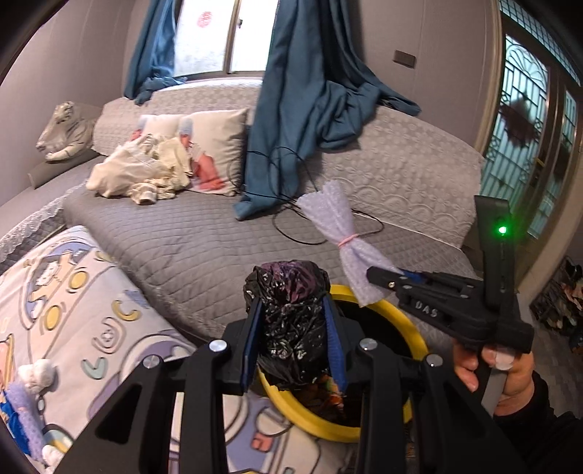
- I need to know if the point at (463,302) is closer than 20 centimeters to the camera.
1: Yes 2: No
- 1: Yes
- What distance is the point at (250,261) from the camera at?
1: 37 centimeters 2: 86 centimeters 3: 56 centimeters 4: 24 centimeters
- 3: 56 centimeters
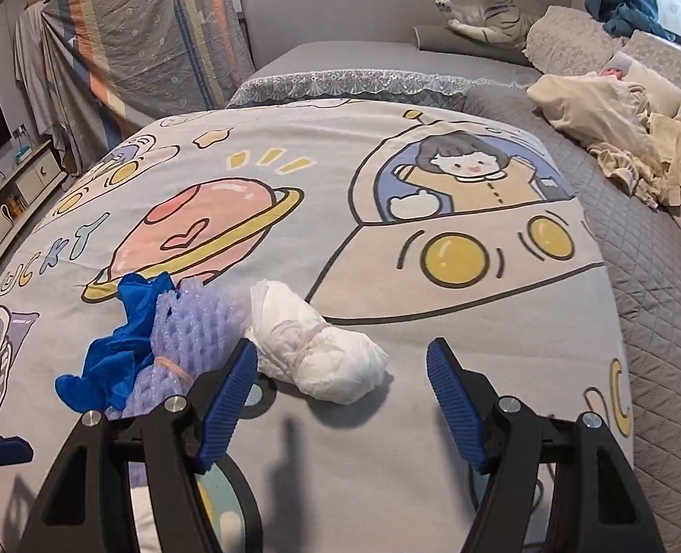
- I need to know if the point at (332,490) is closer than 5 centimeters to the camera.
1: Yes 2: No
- 2: No
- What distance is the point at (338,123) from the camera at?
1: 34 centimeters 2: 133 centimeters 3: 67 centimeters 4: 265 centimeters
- 1: 34 centimeters
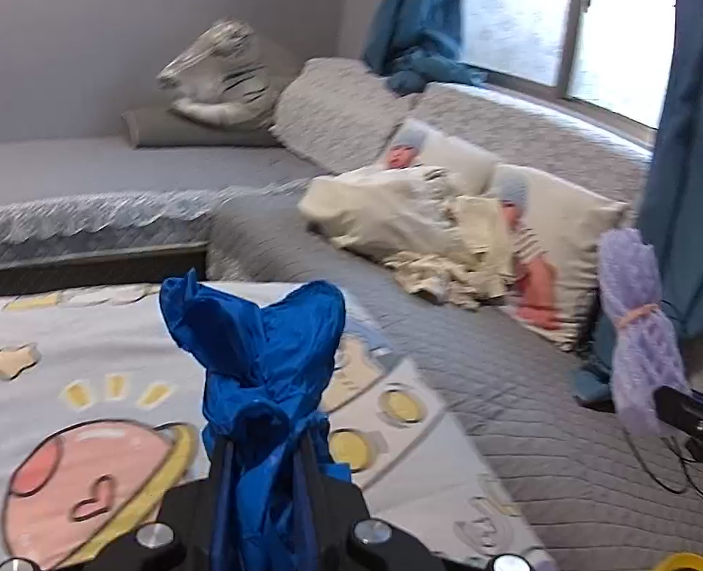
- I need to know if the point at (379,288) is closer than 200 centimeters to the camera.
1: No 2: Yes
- 2: Yes
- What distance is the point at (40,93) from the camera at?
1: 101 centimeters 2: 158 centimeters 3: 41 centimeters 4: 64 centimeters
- 2: 158 centimeters
